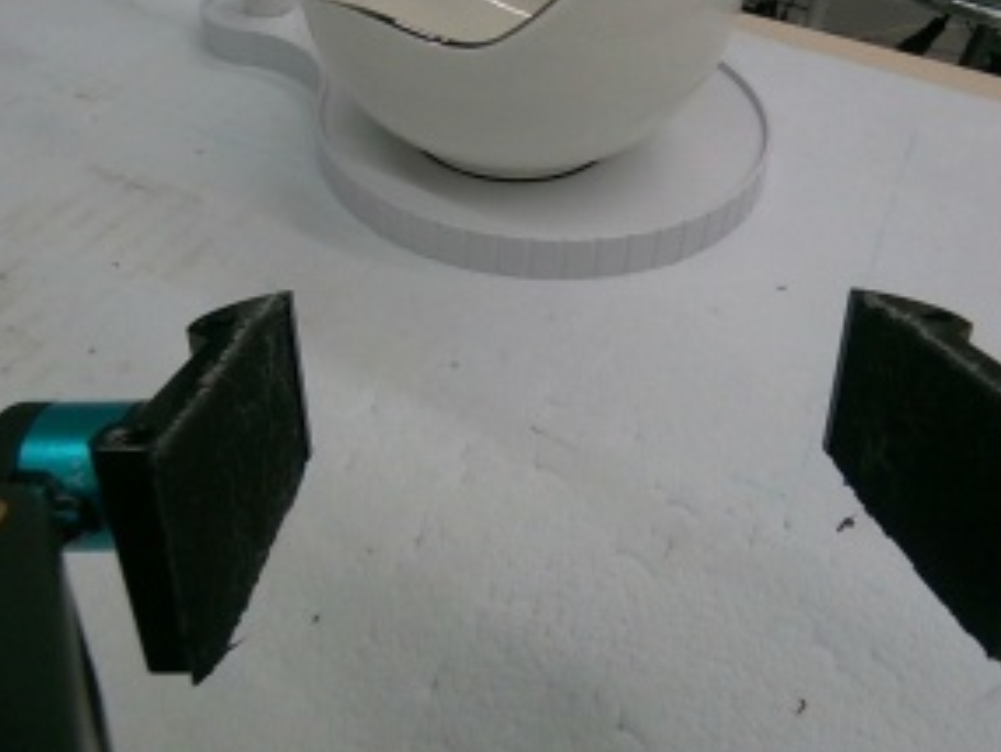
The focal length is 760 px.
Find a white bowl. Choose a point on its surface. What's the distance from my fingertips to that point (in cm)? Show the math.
Where the fingertips would meet: pixel (566, 439), depth: about 11.2 cm
White bowl: pixel (519, 61), depth: about 19.4 cm
Ahead = object depth - fingertip depth = 19.4 - 11.2 = 8.2 cm
Right of the fingertips: about -0.5 cm
Down from the fingertips: about -9.1 cm
Straight-line distance = sqrt(ahead^2 + right^2 + down^2) = sqrt(8.2^2 + (-0.5)^2 + (-9.1)^2) = 12.3 cm
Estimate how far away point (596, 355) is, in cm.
21.4
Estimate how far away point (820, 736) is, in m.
0.146
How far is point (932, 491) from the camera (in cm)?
9.3
